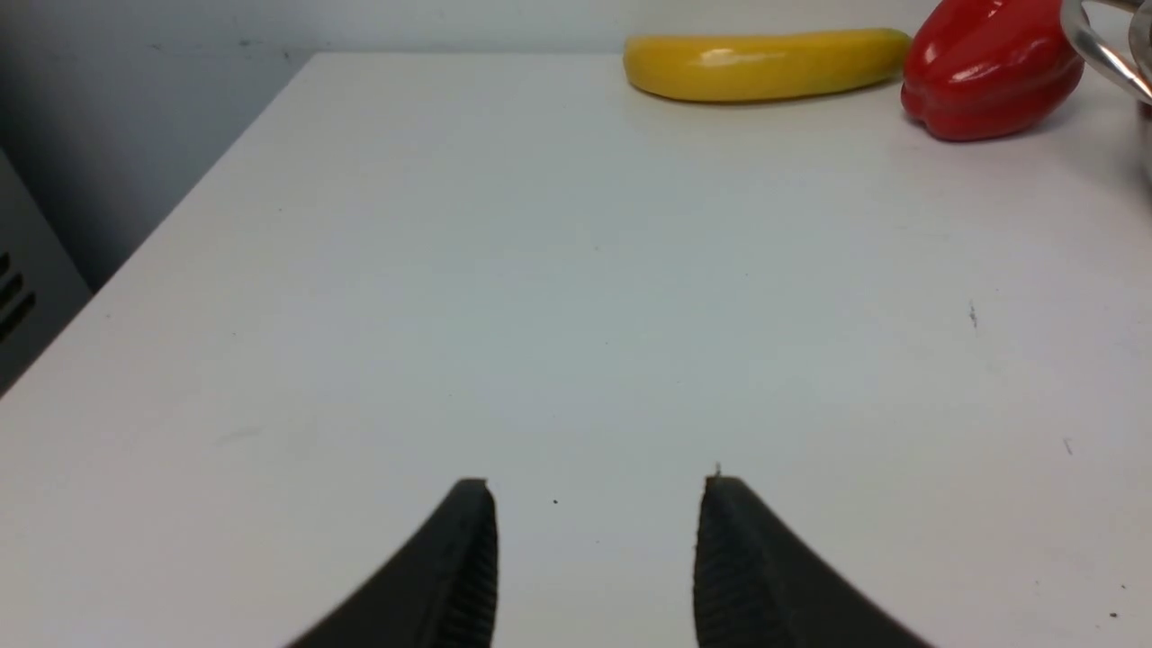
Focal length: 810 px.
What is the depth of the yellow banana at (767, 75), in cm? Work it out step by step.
True span ~ 3.7 cm
Endpoints: (766, 35), (768, 102)
Span in the image = sqrt((768 - 766)**2 + (102 - 35)**2) = 67 px
Depth = focal length * true span / span in the image = 810 * 3.7 / 67 = 44.7 cm
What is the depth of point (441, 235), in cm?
39.9
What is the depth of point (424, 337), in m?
0.343
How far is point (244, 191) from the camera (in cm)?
44.0
